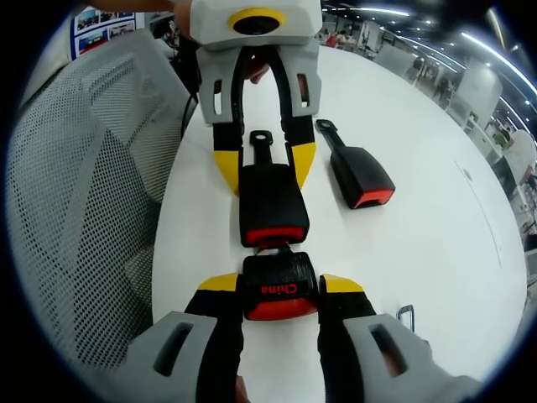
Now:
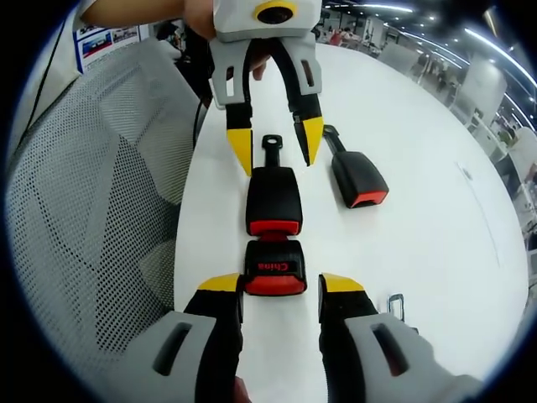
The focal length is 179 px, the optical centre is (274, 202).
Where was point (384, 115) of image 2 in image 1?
[383, 114]
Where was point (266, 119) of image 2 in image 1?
[260, 115]
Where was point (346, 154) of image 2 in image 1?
[347, 149]
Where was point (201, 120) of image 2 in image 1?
[190, 114]
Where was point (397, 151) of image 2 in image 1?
[398, 150]
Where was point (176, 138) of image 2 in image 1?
[164, 134]
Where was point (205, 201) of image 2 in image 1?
[190, 200]
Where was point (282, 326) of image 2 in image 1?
[277, 344]
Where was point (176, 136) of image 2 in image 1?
[164, 132]
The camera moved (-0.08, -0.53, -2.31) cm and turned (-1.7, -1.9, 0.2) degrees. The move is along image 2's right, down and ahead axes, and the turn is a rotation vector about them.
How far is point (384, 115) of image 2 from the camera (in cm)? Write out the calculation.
Same point in image 1: (383, 114)
Lens distortion: too large to triangulate
Depth by eye ≈ 32.8 cm
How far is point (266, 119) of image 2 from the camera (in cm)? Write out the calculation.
Same point in image 1: (260, 115)
Lens distortion: too large to triangulate
Depth by eye ≈ 28.8 cm
